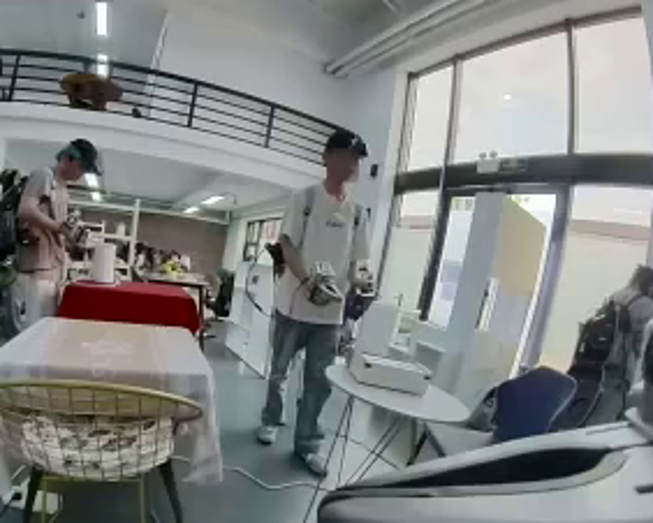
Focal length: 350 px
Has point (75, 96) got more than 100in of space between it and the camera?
yes
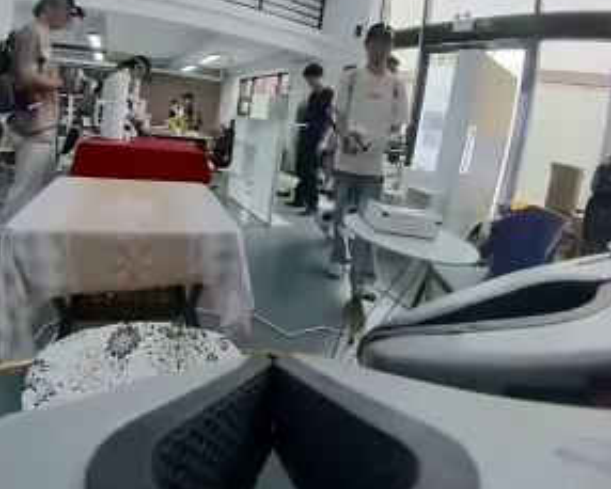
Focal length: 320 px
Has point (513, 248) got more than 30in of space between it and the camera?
yes
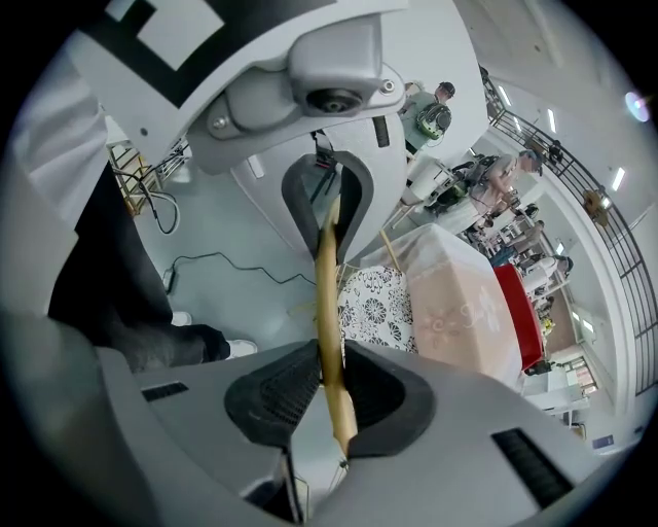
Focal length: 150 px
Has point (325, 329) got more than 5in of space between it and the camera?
no
